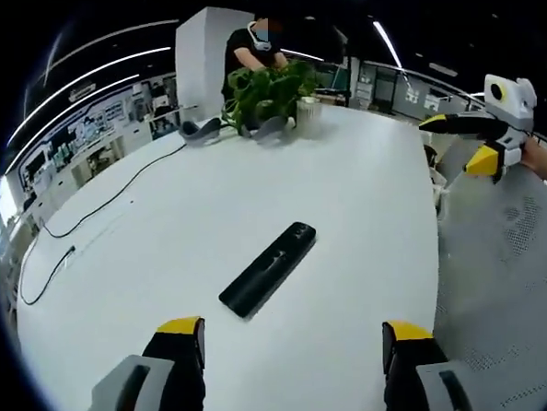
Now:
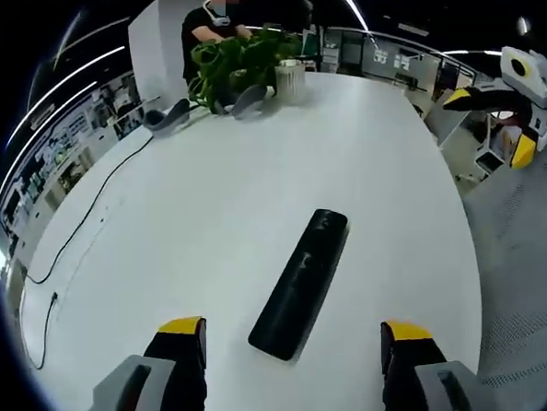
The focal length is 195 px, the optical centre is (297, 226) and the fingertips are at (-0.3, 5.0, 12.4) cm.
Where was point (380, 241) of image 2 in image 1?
[341, 253]
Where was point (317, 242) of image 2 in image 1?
[289, 245]
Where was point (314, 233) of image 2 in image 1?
[288, 238]
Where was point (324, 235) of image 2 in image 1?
[297, 240]
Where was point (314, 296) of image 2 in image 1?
[275, 279]
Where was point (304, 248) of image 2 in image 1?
[278, 247]
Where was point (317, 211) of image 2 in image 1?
[294, 223]
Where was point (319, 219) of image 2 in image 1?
[294, 229]
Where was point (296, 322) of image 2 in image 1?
[256, 292]
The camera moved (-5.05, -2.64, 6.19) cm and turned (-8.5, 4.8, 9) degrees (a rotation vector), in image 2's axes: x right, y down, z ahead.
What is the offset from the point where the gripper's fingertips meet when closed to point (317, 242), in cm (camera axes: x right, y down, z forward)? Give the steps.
Same point in image 1: (289, 245)
Lens distortion: small
Without the rotation = (289, 245) rotated by (8.5, -4.8, -9) degrees = (273, 218)
Disparity in x = 273 - 317 = -44 px
Pixels from centre = 273 - 297 = -24 px
Depth = (focal length * move right - pixels from centre * move ahead) / disparity = (195 * (-5.05) - (-24) * 6.19) / (-44) = (-984.75 - (-148.56)) / (-44) = -836.19 / (-44) = 19.0 cm
Right of the camera = (x - centre x) * depth / focal length = (317 - 297) * 19.0 / 195 = 1.9 cm
Down from the camera = (y - centre y) * depth / focal length = (242 - 226) * 19.0 / 195 = 1.6 cm
Offset = (right, down, depth) - fingertips = (1.9, 1.6, 19.0) - (-0.3, 5.0, 12.4) = (2.2, -3.4, 6.6) cm
Between the fingers? no
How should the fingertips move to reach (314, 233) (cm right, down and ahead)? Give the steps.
Same point in image 1: (288, 238)
Lens distortion: small
Without the rotation = (288, 238) rotated by (8.5, -4.8, -9) degrees = (271, 212)
Disparity in x = 271 - 314 = -43 px
Pixels from centre = 271 - 297 = -26 px
Depth = (focal length * move right - pixels from centre * move ahead) / disparity = (195 * (-5.05) - (-26) * 6.19) / (-43) = (-984.75 - (-160.94)) / (-43) = -823.81 / (-43) = 19.2 cm
Right of the camera = (x - centre x) * depth / focal length = (314 - 297) * 19.2 / 195 = 1.7 cm
Down from the camera = (y - centre y) * depth / focal length = (233 - 226) * 19.2 / 195 = 0.7 cm
Offset = (right, down, depth) - fingertips = (1.7, 0.7, 19.2) - (-0.3, 5.0, 12.4) = (2.0, -4.3, 6.8) cm
Between the fingers? no
